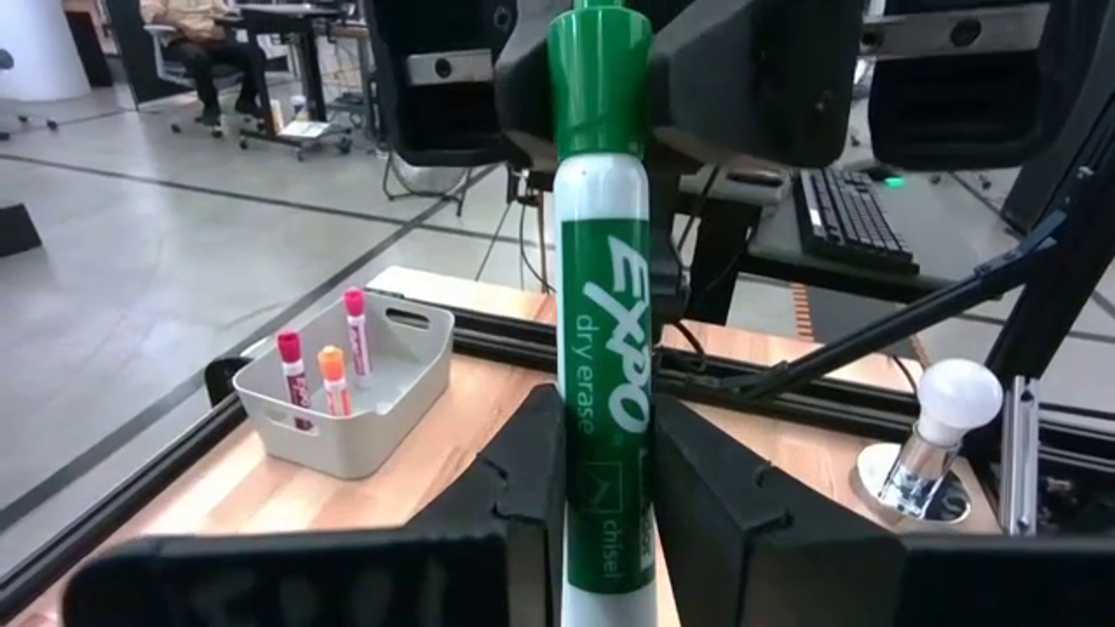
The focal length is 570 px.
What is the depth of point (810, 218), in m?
0.876
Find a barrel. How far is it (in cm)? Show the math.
Pixel: (601, 373)
Edges: (600, 153), (613, 594)
Apparent size = √((613 - 600)² + (594 - 153)²) = 441 px
Physical size ≈ 7.4 cm
Depth = focal length × physical size / apparent size = 570 × 7.4 / 441 = 9.6 cm
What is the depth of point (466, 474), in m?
0.072
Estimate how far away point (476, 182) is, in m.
3.735
